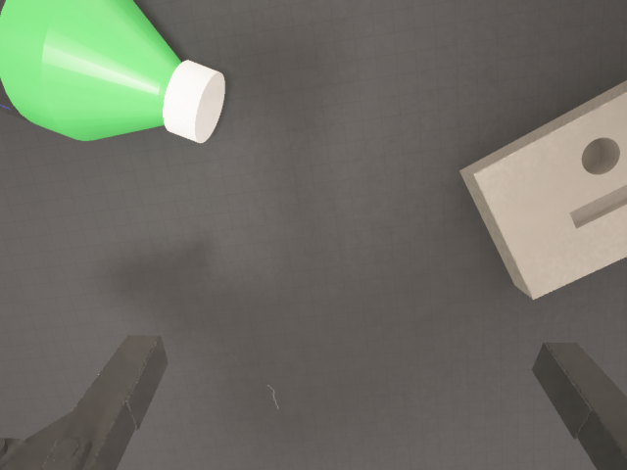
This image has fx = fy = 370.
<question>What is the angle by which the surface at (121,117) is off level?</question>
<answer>about 57 degrees</answer>
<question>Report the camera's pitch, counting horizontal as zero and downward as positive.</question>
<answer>about 75 degrees</answer>
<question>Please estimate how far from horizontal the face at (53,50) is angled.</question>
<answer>about 31 degrees</answer>
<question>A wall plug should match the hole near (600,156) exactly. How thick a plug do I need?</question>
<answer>about 1.6 centimeters</answer>
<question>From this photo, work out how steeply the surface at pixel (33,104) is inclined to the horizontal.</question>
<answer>about 40 degrees</answer>
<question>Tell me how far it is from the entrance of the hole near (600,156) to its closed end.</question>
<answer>about 1.2 centimeters</answer>
